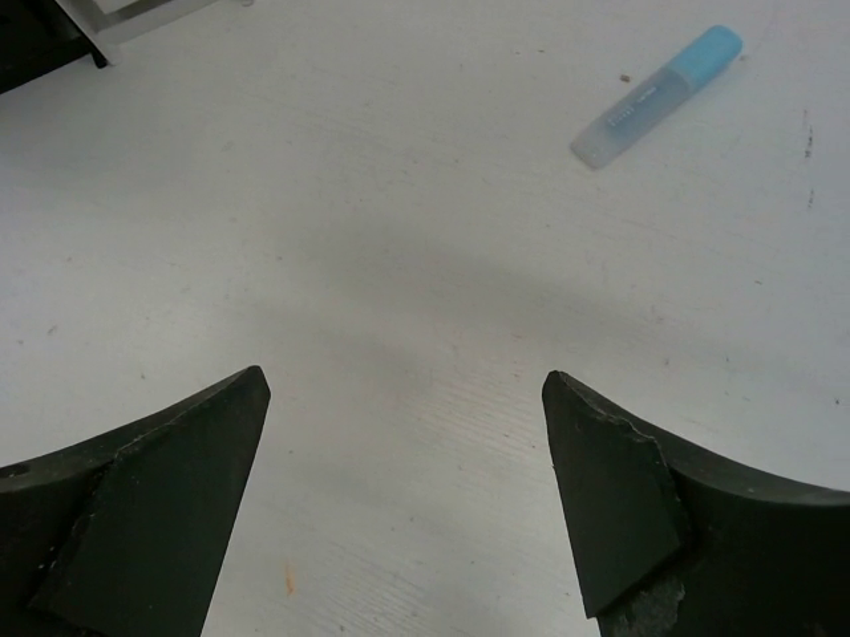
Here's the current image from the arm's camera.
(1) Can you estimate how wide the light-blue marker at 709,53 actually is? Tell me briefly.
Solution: Maybe 0.9 inches.
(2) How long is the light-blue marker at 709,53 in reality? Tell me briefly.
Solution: That's around 4.7 inches.
